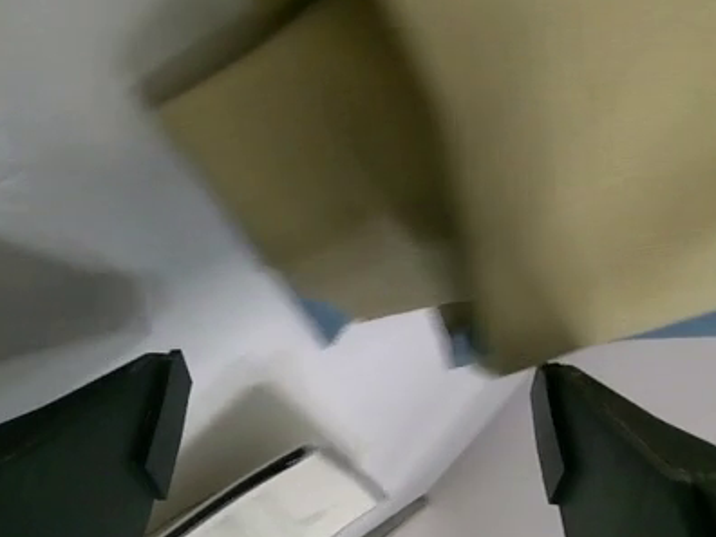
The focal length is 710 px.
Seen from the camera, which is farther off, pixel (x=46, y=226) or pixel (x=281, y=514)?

pixel (x=281, y=514)

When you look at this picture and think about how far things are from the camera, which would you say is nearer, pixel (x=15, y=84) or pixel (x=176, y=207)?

pixel (x=15, y=84)

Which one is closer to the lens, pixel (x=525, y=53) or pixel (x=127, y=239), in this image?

pixel (x=525, y=53)

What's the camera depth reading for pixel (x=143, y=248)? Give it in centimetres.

about 14 centimeters

